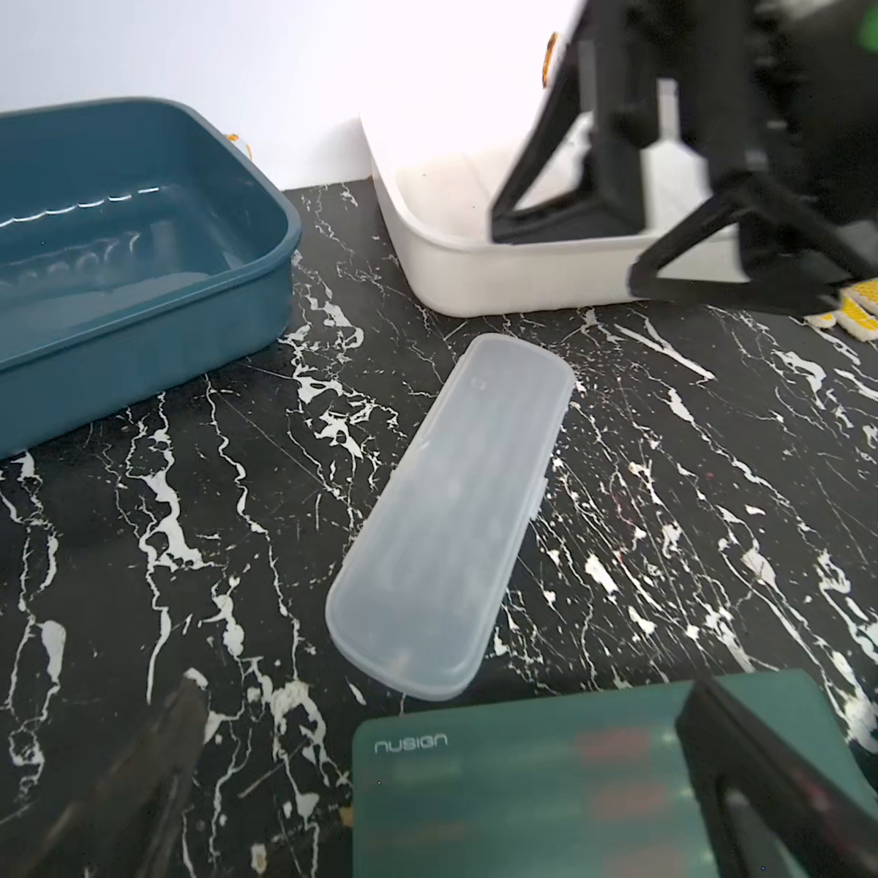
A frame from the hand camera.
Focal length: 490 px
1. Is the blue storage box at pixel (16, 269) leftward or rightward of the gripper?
Left
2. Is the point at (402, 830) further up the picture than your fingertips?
No
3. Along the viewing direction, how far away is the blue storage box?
34.7 cm
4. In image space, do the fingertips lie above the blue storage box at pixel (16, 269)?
No
